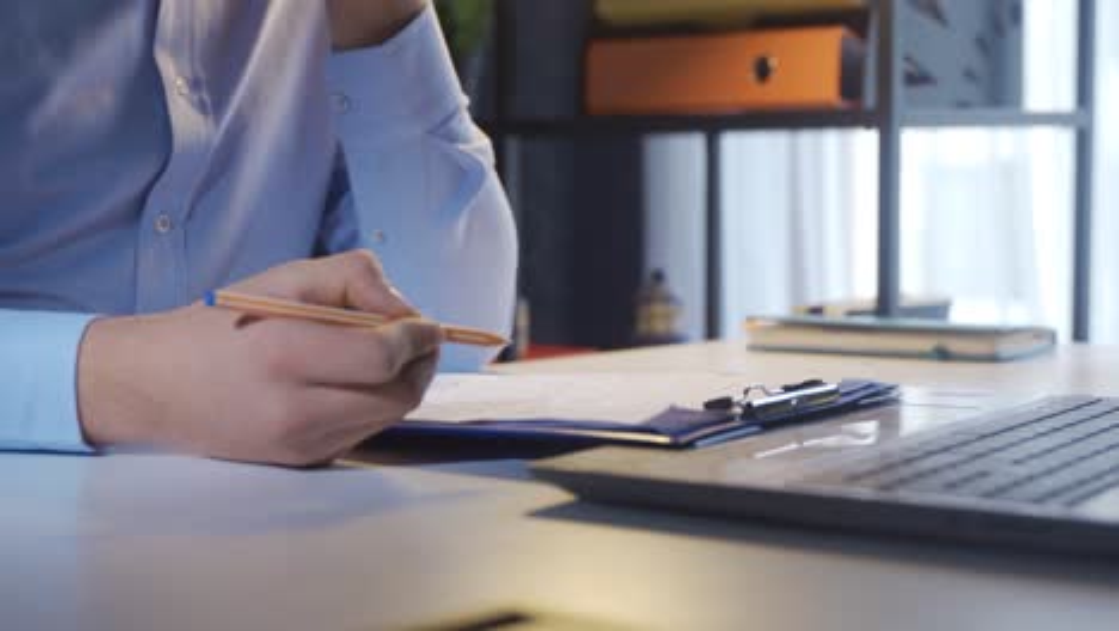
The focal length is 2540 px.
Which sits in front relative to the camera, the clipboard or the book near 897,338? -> The clipboard
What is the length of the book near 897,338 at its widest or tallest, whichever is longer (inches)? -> 8.8 inches
